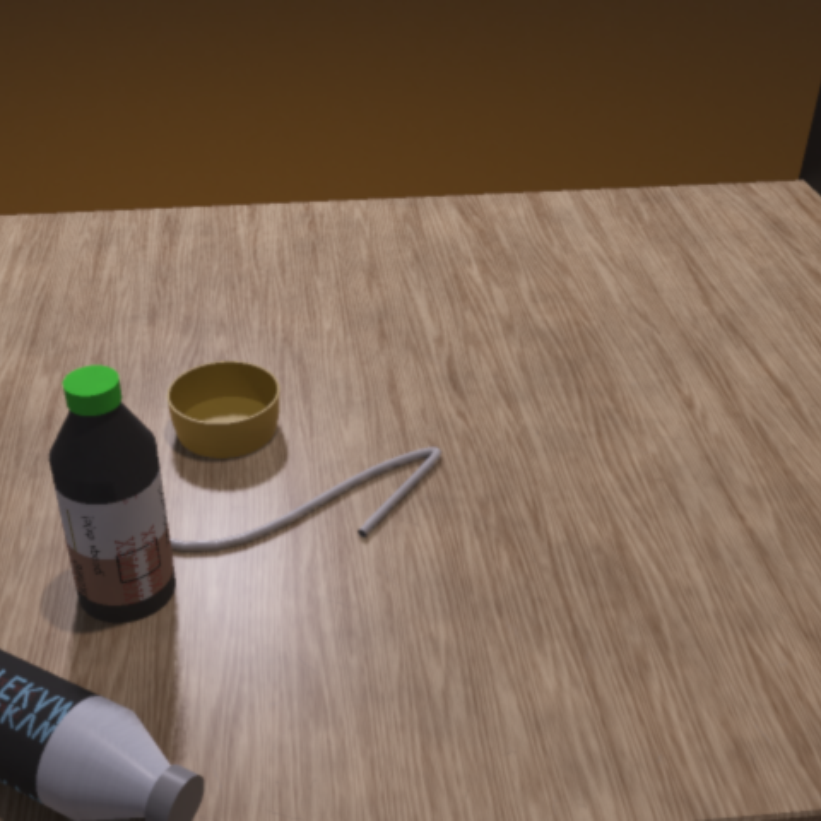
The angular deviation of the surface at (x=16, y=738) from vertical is 48 deg.
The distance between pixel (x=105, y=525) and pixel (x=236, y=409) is 23.3cm.
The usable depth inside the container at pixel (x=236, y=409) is 3.0cm.
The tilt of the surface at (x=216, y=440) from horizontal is 84 deg.
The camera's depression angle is 35 deg.
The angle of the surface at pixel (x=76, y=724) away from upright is 84 deg.
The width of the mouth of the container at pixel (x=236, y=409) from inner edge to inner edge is 7.8cm.
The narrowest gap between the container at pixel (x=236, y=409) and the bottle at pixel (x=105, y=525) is 10.3cm.
